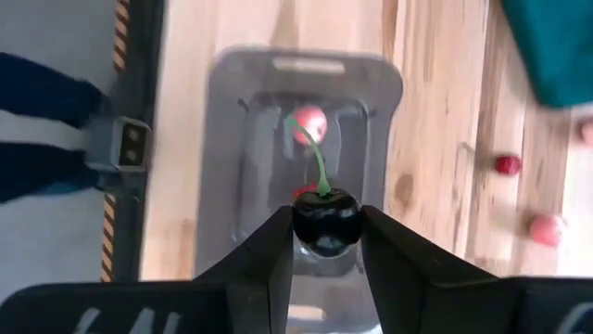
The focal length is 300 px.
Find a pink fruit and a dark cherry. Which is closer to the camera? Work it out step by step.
Pink fruit: at (548, 225), depth ≈ 27.2 cm
Dark cherry: at (326, 214), depth ≈ 9.8 cm
Depths: 9.8 < 27.2
Closer: dark cherry
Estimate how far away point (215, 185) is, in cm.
28.9
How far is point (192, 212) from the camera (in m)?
0.295
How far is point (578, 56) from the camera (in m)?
0.277
